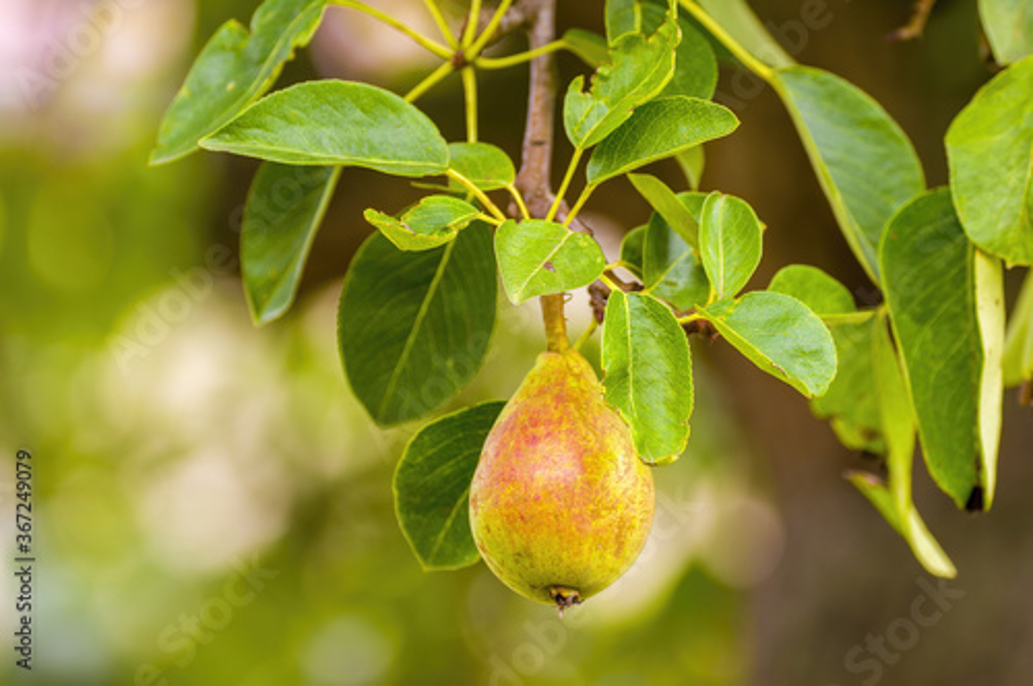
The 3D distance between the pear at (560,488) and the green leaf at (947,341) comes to 15.7 centimeters.
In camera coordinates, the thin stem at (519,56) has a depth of 49.6 centimeters.
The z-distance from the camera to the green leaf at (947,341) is 48.8 centimeters.
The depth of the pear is 39.5 centimeters.
